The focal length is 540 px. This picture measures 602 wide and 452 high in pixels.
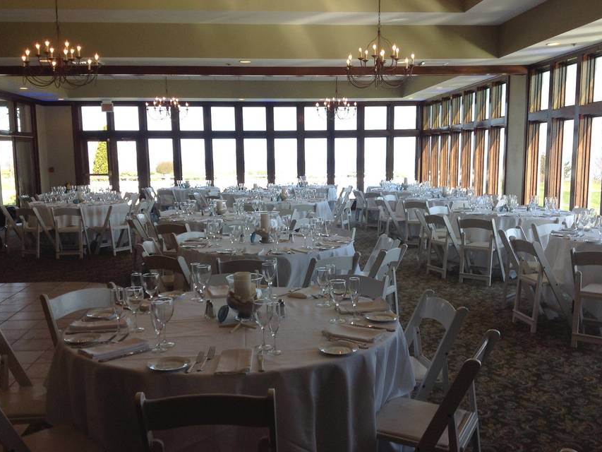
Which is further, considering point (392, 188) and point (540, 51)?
point (392, 188)

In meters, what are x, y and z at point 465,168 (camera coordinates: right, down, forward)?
(4.38, -1.53, 14.34)

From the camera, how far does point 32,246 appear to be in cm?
1089

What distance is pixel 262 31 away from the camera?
9610 millimetres

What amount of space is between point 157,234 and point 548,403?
19.0 feet

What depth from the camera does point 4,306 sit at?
6.53 m

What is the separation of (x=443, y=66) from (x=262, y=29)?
3.59 meters

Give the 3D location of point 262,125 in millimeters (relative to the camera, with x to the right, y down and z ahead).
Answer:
(-1302, -3382, 18267)

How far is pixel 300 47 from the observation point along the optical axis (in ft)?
31.6

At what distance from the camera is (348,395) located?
2410 millimetres

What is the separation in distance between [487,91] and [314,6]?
6.26 meters

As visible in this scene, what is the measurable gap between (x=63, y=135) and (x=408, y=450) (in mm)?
17537

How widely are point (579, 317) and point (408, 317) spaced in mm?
1687

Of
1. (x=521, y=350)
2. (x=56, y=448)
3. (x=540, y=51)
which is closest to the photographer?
(x=56, y=448)

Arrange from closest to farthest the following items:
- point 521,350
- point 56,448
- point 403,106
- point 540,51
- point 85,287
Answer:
point 56,448, point 521,350, point 85,287, point 540,51, point 403,106

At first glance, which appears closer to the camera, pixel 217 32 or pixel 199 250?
pixel 199 250

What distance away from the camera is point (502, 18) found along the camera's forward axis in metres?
8.99

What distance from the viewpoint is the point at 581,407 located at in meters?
3.78

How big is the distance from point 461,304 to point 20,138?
14370mm

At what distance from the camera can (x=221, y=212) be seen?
818 centimetres

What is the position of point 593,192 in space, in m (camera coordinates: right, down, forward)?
(4.94, -0.57, 9.05)

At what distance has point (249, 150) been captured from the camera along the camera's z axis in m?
18.4

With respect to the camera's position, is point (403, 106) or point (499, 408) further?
point (403, 106)
